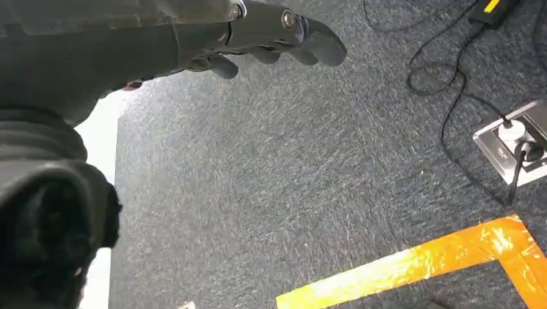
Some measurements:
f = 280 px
[request] What is the Euclidean distance between point <451, 209> and the floor socket at <513, 142>?
(A) 16.0 centimetres (B) 26.6 centimetres
[reply] A
[request] Nearer to camera: point <464, 250>, or point <363, 96>?
(A) point <464, 250> (B) point <363, 96>
[reply] A
[request] What's the distance from my viewpoint to point <197, 288>?
(A) 108.6 centimetres (B) 76.7 centimetres
[reply] A
[request] Would you say point <157, 131> or point <451, 209> is farther from the camera?
(A) point <157, 131> (B) point <451, 209>
[reply] A
[request] Is the gap between the camera and the floor socket at <513, 142> smaller than 110 centimetres?
(A) Yes (B) No
[reply] A
[request] How far from the camera would you say point <202, 134> is?
(A) 60.3 centimetres (B) 125.1 centimetres
[reply] B
[request] Work out how far point <190, 187> is from the camera's viewpoint.
(A) 124.8 centimetres (B) 61.6 centimetres (C) 252.6 centimetres (D) 30.4 centimetres
[reply] A
